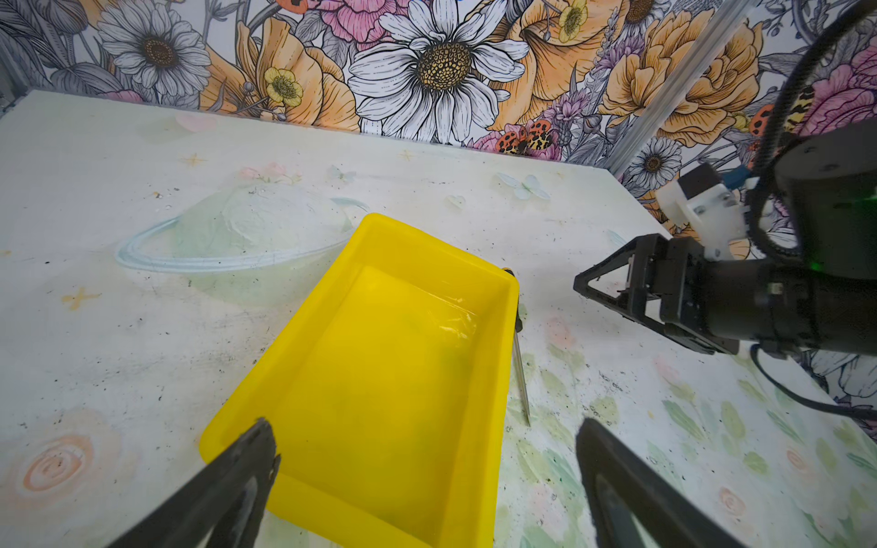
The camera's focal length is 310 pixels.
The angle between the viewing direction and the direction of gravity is 45°.
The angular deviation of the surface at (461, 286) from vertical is 1°.
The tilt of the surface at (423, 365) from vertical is 87°.
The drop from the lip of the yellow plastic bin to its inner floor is 7 centimeters.
